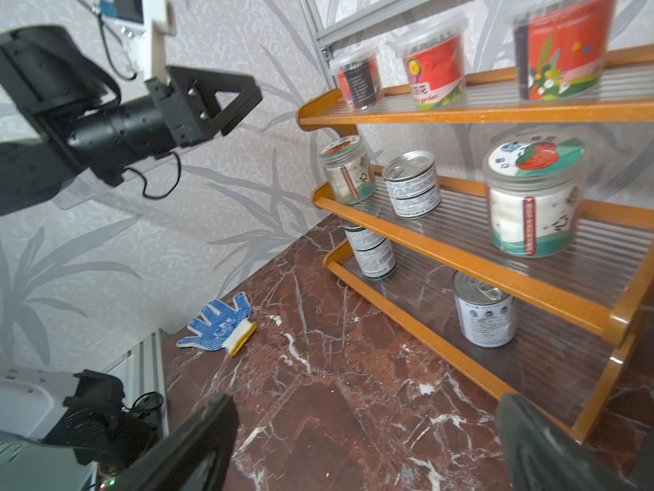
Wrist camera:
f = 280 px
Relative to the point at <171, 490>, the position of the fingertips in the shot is higher.
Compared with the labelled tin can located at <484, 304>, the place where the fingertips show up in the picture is lower.
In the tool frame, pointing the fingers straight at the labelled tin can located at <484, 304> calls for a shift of 14 centimetres to the right and 11 centimetres down.
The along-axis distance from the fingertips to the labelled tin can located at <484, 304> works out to 20 centimetres.
